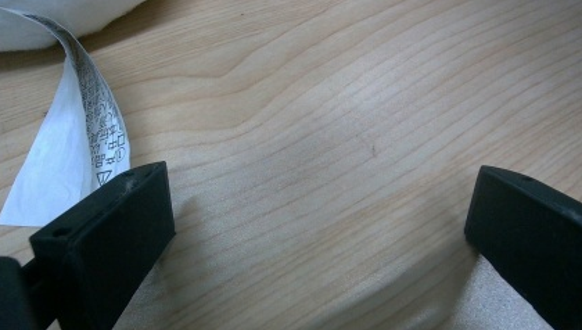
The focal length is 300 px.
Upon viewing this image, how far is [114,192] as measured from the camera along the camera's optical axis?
6.7cm

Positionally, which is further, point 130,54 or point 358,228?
point 130,54

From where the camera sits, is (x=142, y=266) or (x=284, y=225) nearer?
(x=142, y=266)

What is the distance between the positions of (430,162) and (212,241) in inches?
3.11

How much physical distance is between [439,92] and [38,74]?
0.536 ft

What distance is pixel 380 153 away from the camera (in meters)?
0.108

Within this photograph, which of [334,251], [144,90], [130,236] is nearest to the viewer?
[130,236]

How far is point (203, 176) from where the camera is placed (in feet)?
0.341

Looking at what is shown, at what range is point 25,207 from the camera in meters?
0.098

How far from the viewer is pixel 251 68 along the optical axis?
12.4 cm

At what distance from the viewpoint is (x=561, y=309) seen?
0.200 feet

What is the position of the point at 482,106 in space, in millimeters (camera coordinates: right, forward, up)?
(75, 116, 23)

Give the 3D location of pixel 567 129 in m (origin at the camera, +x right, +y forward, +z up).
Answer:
(0.104, 0.112, 0.013)

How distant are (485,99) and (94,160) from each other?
14.4 cm

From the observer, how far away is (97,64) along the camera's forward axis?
125mm

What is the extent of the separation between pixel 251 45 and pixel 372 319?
0.113 meters

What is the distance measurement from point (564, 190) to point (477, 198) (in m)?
0.048

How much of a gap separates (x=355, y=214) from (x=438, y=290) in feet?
0.107

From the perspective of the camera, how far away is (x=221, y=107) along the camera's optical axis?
0.380 feet

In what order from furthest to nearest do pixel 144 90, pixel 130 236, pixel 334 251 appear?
pixel 144 90 > pixel 334 251 > pixel 130 236

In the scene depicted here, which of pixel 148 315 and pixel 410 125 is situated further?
pixel 410 125

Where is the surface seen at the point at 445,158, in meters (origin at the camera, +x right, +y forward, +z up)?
(0.055, 0.107, 0.002)

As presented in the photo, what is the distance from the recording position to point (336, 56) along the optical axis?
5.00 inches
